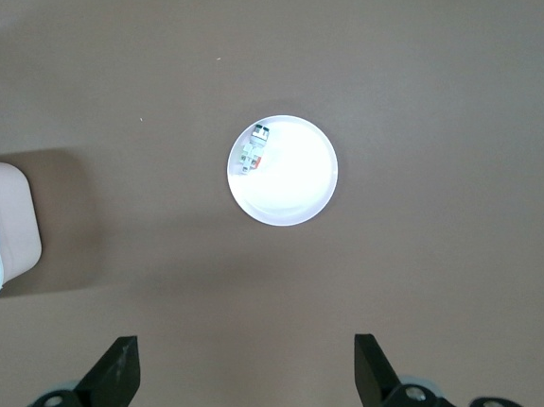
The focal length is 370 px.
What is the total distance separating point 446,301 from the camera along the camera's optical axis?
644 millimetres

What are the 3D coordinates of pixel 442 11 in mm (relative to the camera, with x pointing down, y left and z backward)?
(-309, -274, -590)

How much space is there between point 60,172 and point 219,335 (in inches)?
16.16

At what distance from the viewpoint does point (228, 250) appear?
0.649m

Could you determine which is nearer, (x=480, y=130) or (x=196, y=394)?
(x=480, y=130)

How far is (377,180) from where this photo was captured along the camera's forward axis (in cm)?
62.5

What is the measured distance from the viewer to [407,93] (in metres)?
0.606

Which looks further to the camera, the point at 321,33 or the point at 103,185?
the point at 103,185

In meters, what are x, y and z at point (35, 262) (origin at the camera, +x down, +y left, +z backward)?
(0.107, 0.422, -0.645)

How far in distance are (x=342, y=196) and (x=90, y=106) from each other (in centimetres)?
46.1

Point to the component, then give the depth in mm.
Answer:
(253, 150), 592 mm

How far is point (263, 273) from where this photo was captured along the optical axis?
651 millimetres

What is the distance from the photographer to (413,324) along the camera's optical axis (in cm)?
65.1

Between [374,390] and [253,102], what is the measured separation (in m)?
0.553

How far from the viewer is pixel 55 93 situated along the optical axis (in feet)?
2.062

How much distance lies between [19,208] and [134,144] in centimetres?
21.4

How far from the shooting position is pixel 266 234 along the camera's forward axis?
0.643 m
